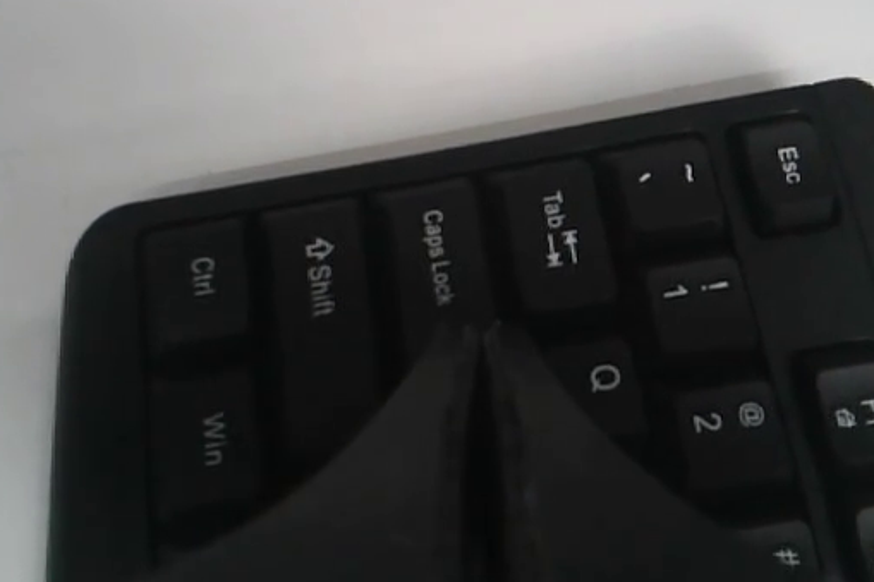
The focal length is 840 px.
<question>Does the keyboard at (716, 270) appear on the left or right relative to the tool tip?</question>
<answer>right</answer>
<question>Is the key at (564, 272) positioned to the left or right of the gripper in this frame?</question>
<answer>right</answer>
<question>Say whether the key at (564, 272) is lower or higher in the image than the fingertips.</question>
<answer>higher</answer>
